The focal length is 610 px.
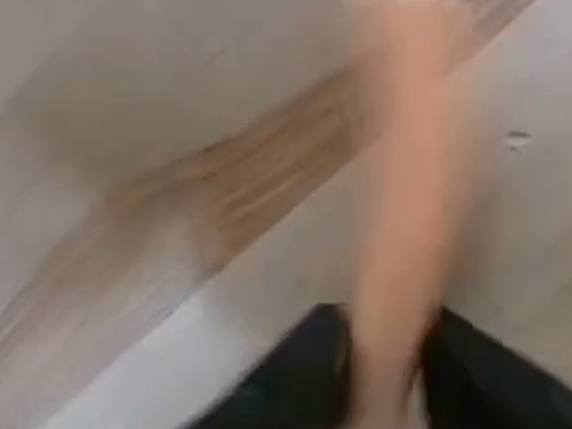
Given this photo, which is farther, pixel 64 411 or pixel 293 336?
pixel 64 411

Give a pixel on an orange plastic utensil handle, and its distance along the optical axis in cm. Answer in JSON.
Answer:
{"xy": [402, 188], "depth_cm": 9.9}

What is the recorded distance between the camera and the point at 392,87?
9.4 centimetres

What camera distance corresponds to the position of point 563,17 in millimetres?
90

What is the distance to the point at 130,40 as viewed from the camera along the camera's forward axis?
94mm

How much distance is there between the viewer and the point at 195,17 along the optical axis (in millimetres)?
93

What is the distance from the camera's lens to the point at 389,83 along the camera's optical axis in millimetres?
94

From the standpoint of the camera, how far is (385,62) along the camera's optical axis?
93 mm

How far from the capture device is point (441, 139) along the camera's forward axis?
0.096m

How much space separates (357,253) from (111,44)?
0.051 meters

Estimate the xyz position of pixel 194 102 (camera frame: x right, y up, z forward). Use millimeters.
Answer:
(-14, 18, 97)

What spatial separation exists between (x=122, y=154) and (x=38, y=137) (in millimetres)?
13

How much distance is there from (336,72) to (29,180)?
0.053 m

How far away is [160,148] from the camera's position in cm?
9.9

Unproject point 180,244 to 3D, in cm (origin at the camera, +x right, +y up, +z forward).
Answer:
(-1.7, -0.5, 10.4)

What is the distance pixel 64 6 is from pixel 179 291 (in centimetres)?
4.8

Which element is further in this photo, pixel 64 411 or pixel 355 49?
pixel 64 411
